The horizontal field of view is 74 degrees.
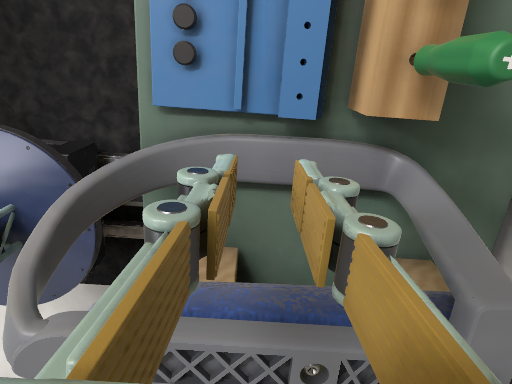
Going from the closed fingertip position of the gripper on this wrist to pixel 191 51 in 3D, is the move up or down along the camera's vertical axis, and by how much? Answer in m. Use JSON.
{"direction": "up", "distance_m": 0.146}

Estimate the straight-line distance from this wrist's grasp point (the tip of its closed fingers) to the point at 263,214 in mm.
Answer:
239

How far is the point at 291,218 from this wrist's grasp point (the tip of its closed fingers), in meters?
0.244

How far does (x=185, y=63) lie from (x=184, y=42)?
0.020 meters

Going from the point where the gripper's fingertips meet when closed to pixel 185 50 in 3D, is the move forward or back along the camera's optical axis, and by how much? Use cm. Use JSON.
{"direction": "forward", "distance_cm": 15.1}

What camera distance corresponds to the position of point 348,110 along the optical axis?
0.392 metres

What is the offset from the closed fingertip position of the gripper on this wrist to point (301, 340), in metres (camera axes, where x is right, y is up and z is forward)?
(0.025, -0.097, 0.026)

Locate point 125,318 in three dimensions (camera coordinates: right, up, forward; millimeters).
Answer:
(-27, -27, 72)

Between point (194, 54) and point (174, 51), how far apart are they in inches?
0.81

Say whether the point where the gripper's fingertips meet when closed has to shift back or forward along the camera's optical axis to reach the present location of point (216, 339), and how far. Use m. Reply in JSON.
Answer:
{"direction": "forward", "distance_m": 0.022}

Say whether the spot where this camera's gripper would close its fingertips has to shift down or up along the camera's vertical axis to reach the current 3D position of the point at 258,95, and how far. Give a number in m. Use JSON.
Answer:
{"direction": "up", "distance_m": 0.107}

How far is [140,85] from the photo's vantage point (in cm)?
38.4

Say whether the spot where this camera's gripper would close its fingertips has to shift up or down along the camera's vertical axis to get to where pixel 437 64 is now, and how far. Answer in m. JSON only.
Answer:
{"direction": "up", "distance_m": 0.091}

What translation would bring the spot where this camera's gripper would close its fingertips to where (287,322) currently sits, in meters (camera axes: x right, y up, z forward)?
(0.017, -0.092, 0.042)

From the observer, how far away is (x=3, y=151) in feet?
2.554

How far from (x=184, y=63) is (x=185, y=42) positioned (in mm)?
20

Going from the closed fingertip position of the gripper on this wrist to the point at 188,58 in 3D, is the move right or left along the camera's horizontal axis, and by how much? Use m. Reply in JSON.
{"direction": "left", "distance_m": 0.076}

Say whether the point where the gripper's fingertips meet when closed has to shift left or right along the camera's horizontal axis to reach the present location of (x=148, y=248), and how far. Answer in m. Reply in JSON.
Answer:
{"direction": "left", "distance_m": 0.042}

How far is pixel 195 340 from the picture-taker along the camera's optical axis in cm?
22.1

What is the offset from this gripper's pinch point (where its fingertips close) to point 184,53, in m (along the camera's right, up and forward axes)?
(-0.079, 0.144, 0.152)
